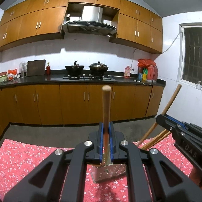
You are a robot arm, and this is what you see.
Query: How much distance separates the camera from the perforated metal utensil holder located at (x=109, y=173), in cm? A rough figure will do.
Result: 23cm
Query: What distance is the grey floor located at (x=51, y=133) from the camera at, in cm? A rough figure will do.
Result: 126cm
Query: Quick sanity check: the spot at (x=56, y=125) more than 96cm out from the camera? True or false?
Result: true
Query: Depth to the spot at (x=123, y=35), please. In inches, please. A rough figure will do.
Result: 52in
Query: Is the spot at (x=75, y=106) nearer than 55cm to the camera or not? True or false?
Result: false
